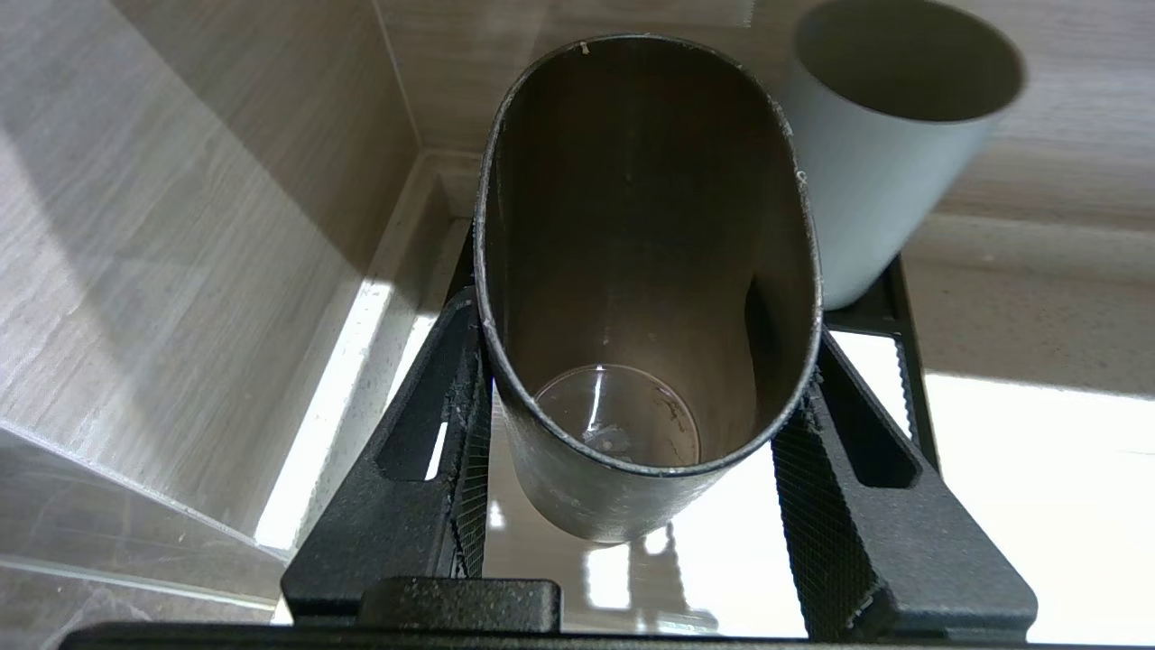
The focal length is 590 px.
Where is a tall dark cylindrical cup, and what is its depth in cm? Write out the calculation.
Position in the image: (904, 75)
Opposite edges: (788, 71), (943, 194)
Apparent size = sqrt((943 - 788)^2 + (194 - 71)^2) = 198 px
Physical size: about 7.1 cm
Depth = focal length * physical size / apparent size = 590 * 7.1 / 198 = 21.2 cm
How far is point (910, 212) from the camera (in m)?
0.22
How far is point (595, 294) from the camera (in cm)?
14.4
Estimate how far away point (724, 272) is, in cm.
11.8
